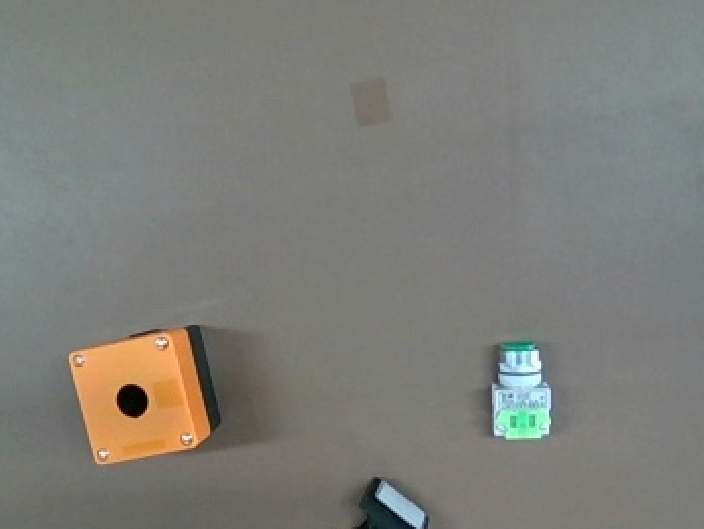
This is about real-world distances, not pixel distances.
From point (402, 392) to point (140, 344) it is 18 centimeters.
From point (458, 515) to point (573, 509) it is 8 centimeters.
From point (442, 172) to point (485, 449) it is 19 centimeters.
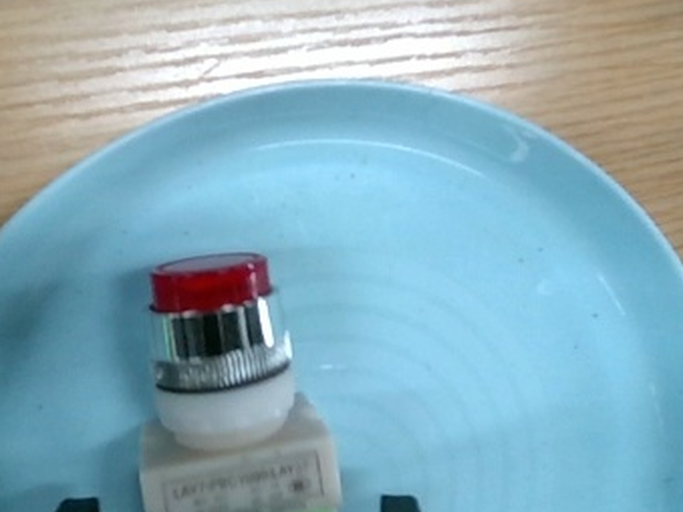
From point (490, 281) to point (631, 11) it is 8 centimeters.
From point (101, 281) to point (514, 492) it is 11 centimeters.
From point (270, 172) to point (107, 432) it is 7 centimeters.
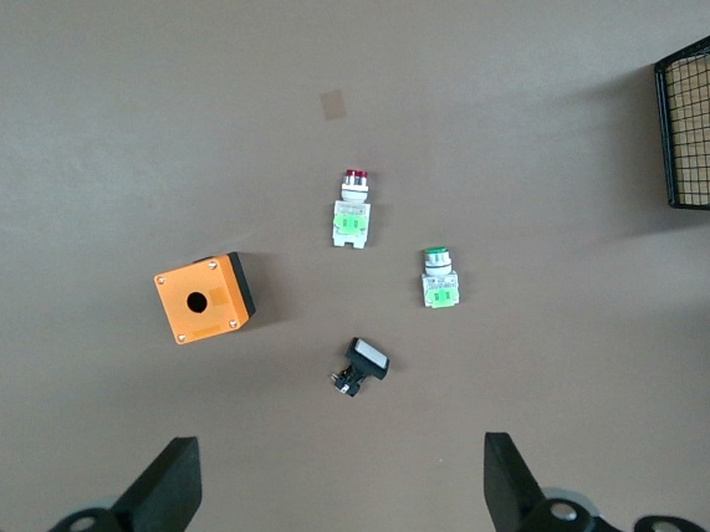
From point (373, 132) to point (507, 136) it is 14 centimeters.
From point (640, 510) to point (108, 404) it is 66 centimeters.
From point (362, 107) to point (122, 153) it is 27 centimeters.
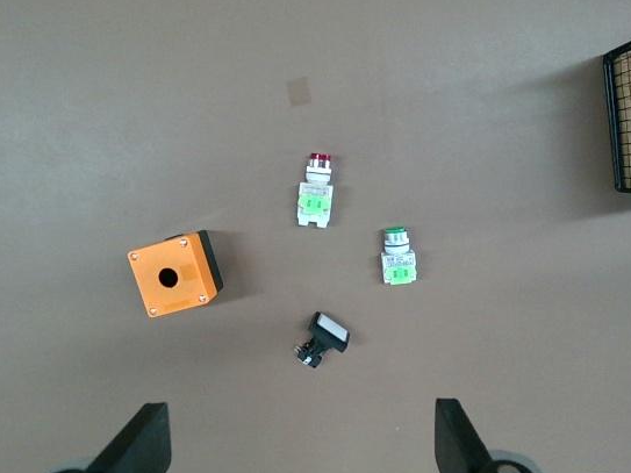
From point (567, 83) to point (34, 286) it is 68 centimeters.
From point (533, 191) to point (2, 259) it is 65 centimeters.
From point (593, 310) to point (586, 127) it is 22 centimeters.
